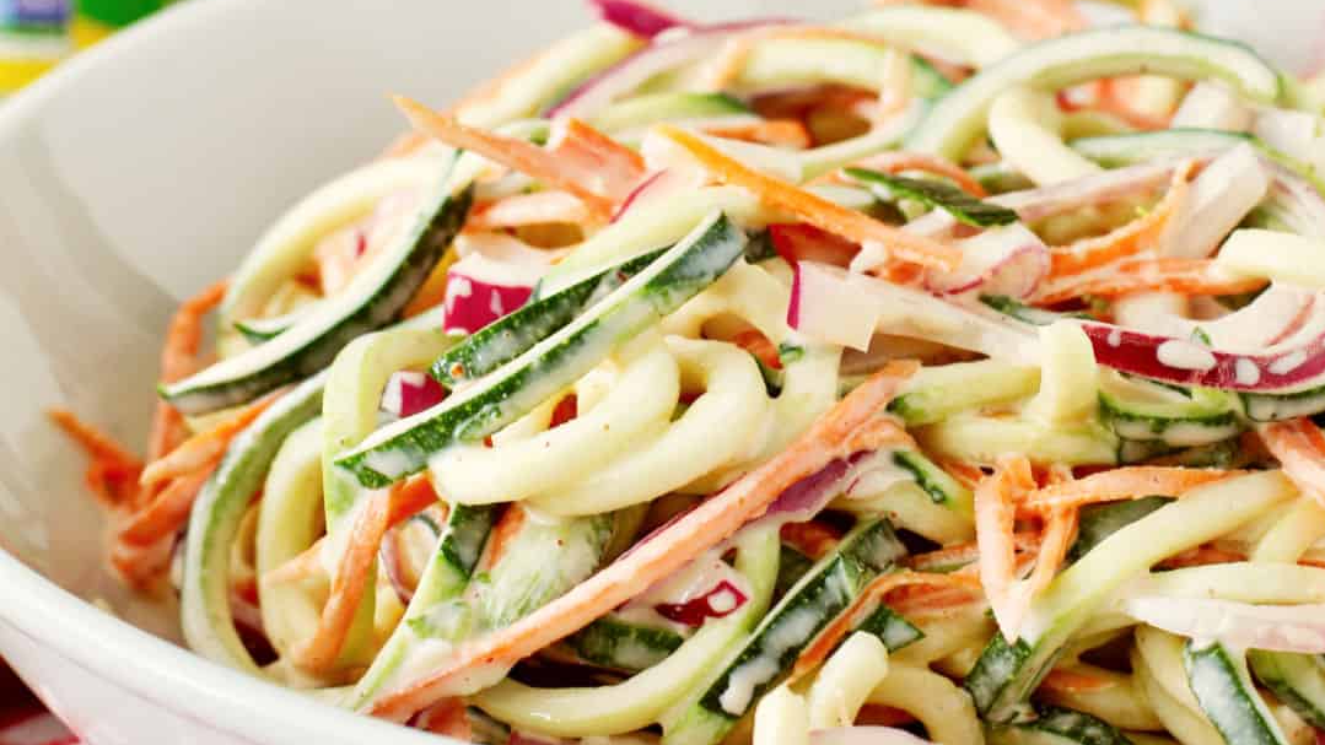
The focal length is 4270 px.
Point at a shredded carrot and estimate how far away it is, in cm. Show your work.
Position in the image: (674, 541)
Opposite edges: (387, 714), (913, 370)
Size in the image = √((913 − 387)² + (714 − 370)²) = 628 px
Physical size ≈ 5.7 cm
Distance = focal length × physical size ÷ size in the image = 4270 × 5.7 ÷ 628 = 38.8 cm
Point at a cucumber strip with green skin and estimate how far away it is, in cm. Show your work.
Position in the image: (549, 358)
Opposite edges: (359, 482), (743, 235)
Size in the image = √((743 − 359)² + (482 − 235)²) = 457 px
Physical size ≈ 4.2 cm
Distance = focal length × physical size ÷ size in the image = 4270 × 4.2 ÷ 457 = 39.2 cm
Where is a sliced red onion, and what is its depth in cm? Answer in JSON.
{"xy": [1218, 361], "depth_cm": 39.7}
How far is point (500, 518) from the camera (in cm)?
39.8
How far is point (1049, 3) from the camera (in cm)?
47.9
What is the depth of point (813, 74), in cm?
45.8
